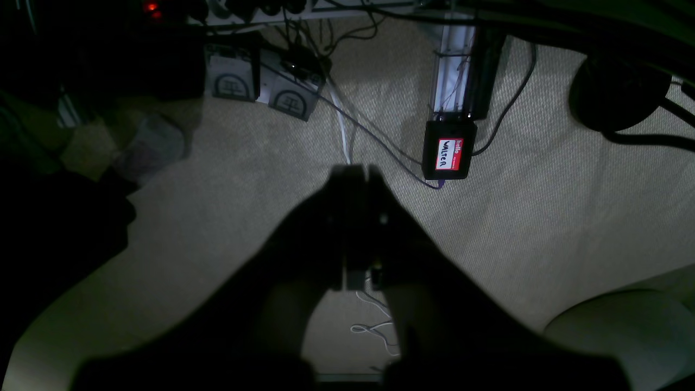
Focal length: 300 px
* **additional distance the spot at pixel <652, 276> beyond the spot at pixel <669, 192> (centimetres):** 14.4
* **farthest of the spot at pixel <363, 109> and the spot at pixel <561, 298>:** spot at pixel <561, 298>
* **the red-and-white name sticker at <448, 152> range from camera (centimetres):** 62.5
* **the spot at pixel <95, 332> camera distance (centimetres):** 112.5
* **the spot at pixel <682, 160> distance to camera (centimetres):** 63.3
* **distance from the spot at pixel <95, 332> to the red-and-white name sticker at <448, 152> (centimetres):** 144.0
